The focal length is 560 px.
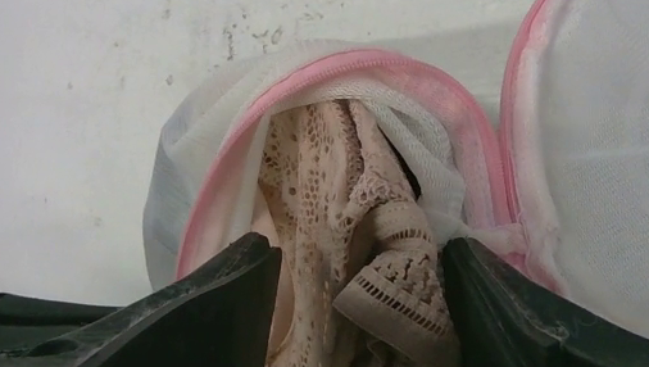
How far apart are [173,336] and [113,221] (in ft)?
1.157

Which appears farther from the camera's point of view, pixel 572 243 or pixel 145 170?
pixel 145 170

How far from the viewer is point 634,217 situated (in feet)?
0.618

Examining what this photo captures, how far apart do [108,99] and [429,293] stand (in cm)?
36.4

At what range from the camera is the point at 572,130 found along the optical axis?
0.669 ft

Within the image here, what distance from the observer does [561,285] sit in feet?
0.666

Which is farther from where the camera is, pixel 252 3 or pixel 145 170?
pixel 145 170

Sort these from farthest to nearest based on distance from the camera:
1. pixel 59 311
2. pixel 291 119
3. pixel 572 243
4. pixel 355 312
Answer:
1. pixel 59 311
2. pixel 572 243
3. pixel 291 119
4. pixel 355 312

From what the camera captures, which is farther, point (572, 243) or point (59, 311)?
point (59, 311)

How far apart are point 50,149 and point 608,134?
0.440m

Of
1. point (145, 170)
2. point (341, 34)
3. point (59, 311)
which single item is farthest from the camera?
point (145, 170)

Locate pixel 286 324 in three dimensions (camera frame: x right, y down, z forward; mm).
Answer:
(-10, 37, 148)

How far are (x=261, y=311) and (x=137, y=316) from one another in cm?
4.6

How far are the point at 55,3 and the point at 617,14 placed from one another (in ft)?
1.498

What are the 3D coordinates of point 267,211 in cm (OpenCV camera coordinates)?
(-1.5, 0.8, 15.7)

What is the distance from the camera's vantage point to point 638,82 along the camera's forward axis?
189mm

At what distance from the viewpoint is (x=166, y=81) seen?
0.378 m

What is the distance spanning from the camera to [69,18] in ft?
1.550

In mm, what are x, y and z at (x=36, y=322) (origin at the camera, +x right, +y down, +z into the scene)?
(-107, 52, 217)

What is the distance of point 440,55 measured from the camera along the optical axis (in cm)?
24.3

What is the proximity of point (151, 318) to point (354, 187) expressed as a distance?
6.1 centimetres

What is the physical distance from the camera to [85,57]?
1.484ft

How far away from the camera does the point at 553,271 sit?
0.669 feet
